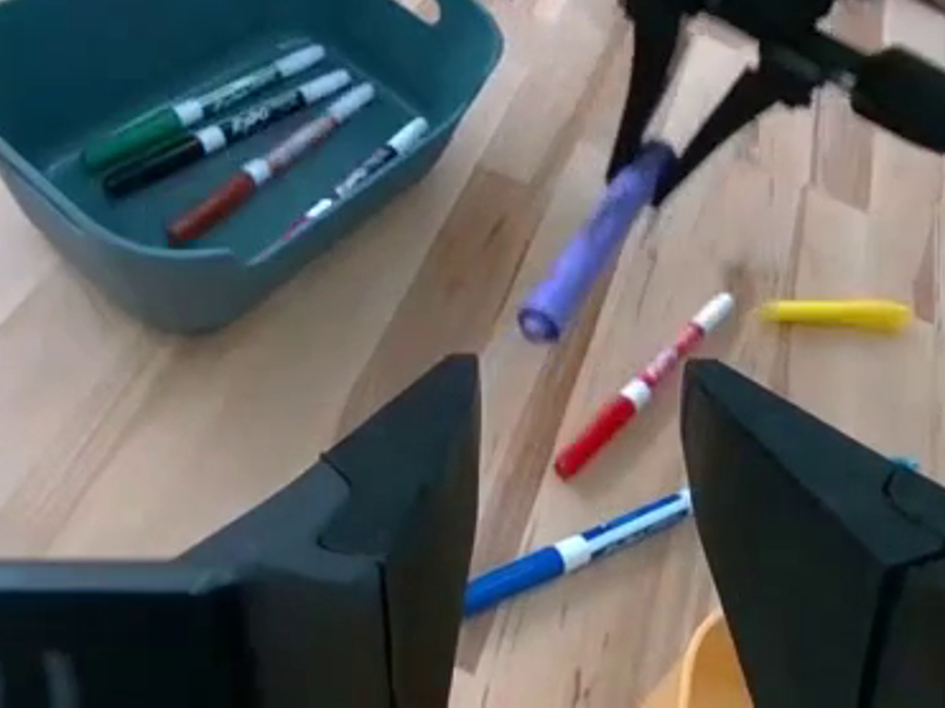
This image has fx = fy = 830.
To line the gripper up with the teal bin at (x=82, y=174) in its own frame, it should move 20.7 cm left and 3.5 cm down.
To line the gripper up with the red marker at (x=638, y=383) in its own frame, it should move 4.2 cm right and 12.6 cm down.
